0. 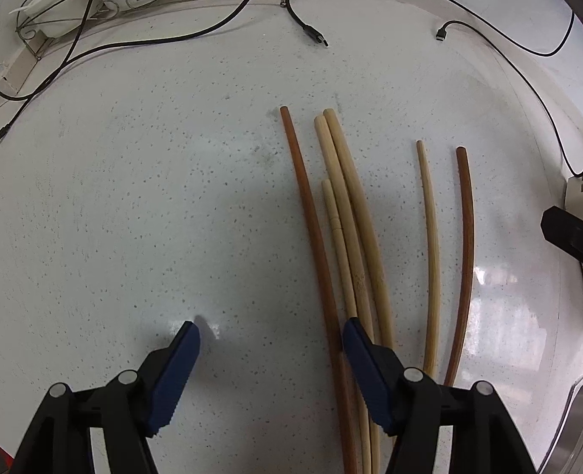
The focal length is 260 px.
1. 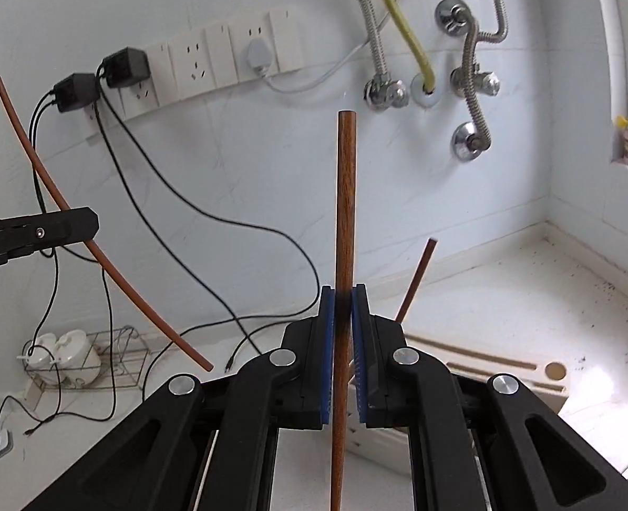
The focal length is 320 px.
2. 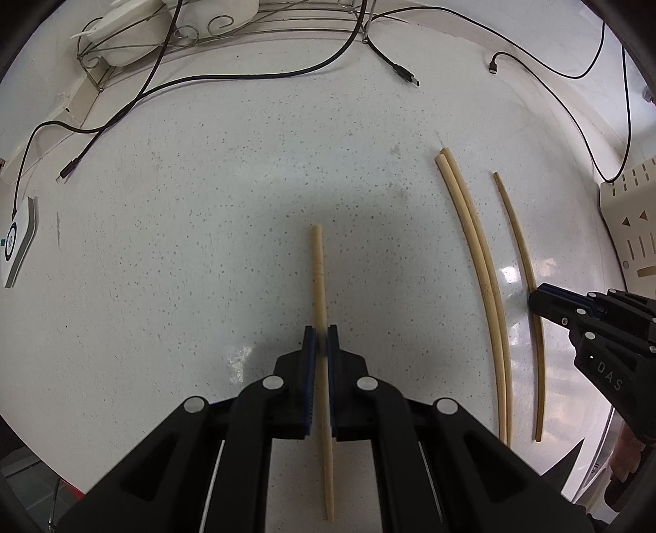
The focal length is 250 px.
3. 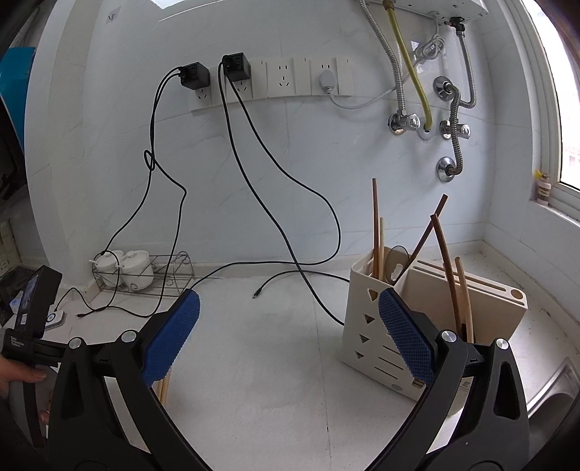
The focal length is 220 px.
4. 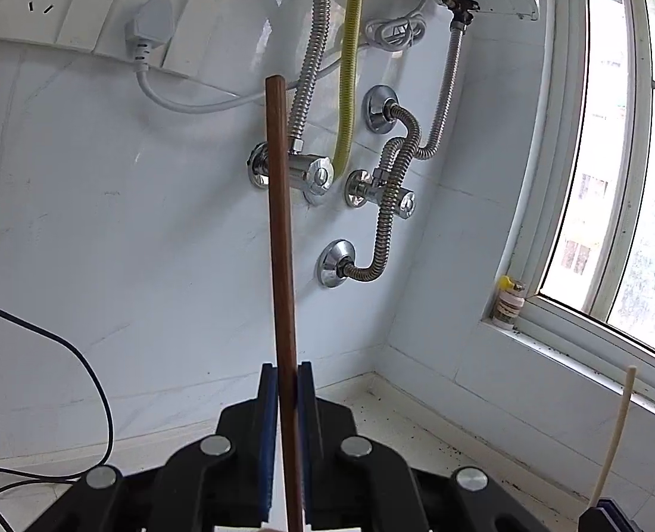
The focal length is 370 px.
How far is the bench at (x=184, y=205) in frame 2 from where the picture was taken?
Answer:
134mm.
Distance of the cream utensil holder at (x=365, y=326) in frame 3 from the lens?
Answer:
234mm.
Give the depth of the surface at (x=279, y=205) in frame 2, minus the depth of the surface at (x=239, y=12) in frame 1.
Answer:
-189mm.
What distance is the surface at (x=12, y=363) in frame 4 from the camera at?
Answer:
212mm.
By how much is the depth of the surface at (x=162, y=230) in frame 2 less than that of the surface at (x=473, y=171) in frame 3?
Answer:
302mm.
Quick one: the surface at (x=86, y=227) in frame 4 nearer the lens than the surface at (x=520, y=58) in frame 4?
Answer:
Yes.
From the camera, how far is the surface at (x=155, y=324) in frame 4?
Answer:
313mm.
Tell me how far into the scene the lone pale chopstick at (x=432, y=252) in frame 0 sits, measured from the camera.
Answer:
137mm.
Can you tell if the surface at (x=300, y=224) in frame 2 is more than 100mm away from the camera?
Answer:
Yes.
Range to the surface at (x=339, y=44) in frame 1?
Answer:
368mm.
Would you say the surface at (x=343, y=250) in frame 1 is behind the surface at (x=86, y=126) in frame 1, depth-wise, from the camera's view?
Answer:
No.
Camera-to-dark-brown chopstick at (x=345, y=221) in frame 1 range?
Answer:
123mm.
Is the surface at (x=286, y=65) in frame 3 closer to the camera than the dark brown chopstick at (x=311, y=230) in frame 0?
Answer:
No.
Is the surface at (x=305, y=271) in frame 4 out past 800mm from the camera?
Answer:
No.
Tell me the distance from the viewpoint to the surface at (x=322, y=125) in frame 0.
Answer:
145mm.
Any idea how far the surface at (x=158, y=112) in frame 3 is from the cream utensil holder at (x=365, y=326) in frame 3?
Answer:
573mm.
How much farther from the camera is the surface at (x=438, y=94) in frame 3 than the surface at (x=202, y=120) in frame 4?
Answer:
88mm.
